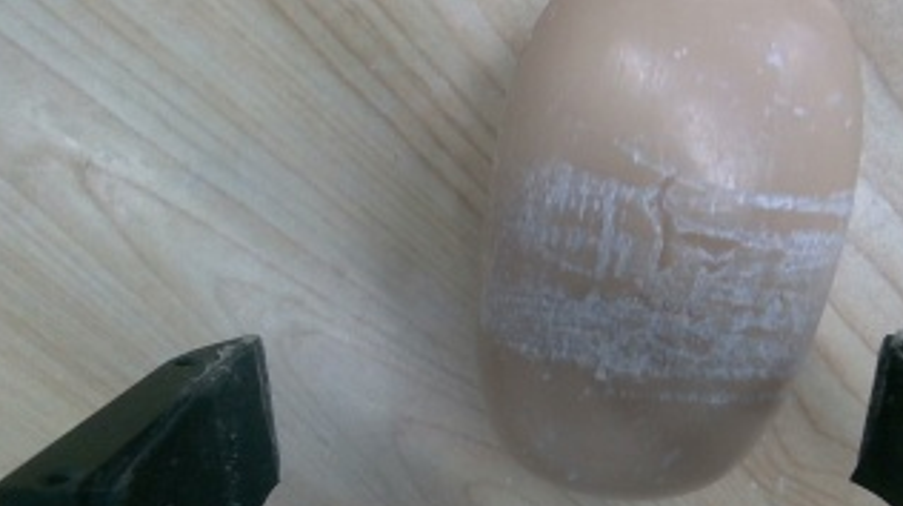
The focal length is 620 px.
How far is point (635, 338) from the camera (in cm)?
9.6
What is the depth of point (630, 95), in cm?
8.4
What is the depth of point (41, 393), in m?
0.13
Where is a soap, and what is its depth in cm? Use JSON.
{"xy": [678, 144], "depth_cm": 8.4}
